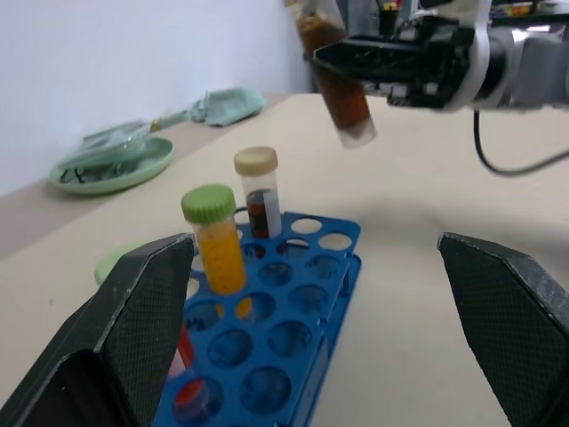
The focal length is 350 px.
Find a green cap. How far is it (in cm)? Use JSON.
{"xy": [206, 205], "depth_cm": 21.4}
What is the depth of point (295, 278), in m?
0.256
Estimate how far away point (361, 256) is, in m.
0.339
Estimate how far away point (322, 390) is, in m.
0.228
